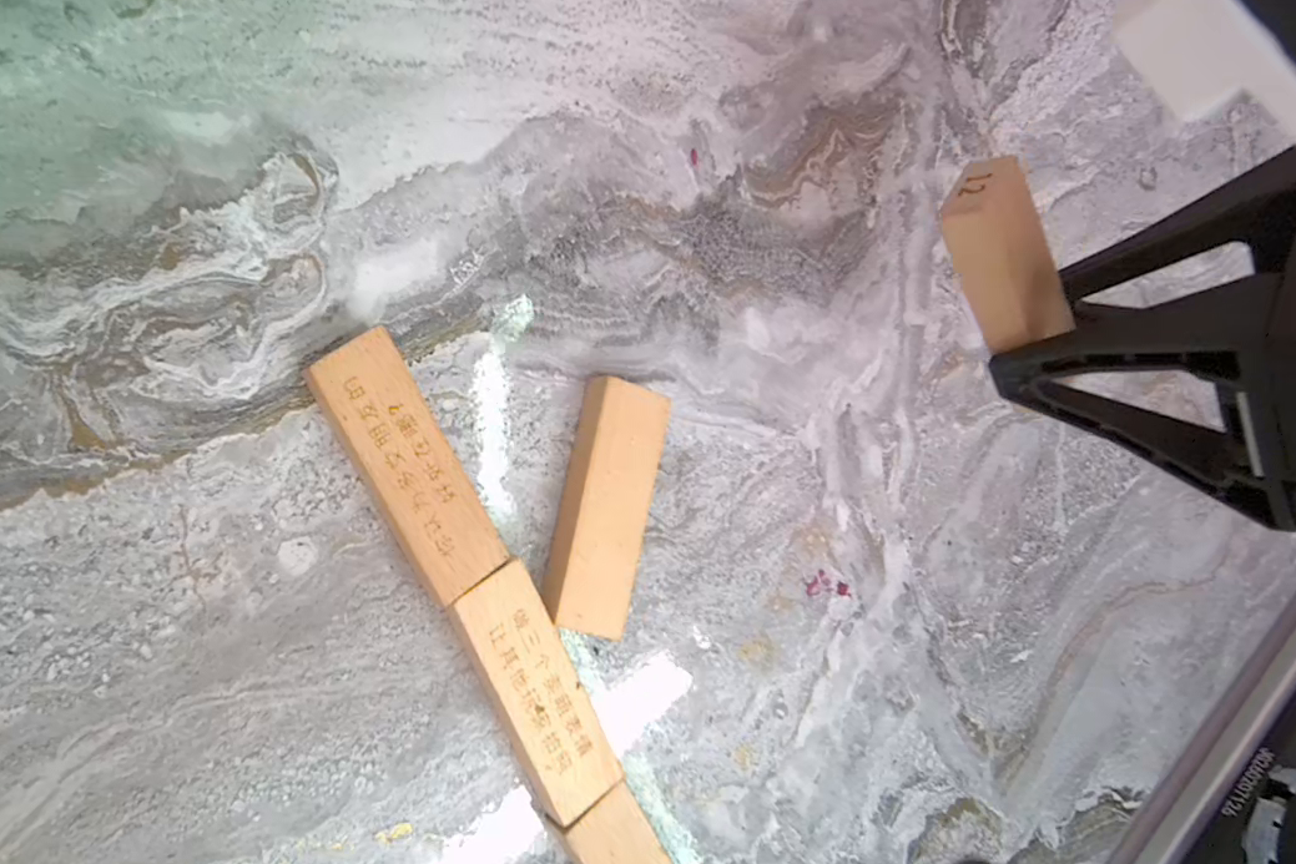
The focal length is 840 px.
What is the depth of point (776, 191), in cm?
31.2
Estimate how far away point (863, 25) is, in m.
0.332
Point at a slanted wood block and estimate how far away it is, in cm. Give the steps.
Pixel: (364, 388)
Endpoints: (341, 347), (477, 584)
Apparent span = √((477 - 341)² + (584 - 347)²) = 273 px
True span ≈ 7.4 cm
Depth = focal length × true span / apparent span = 840 × 7.4 / 273 = 22.8 cm
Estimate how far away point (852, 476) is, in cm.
32.2
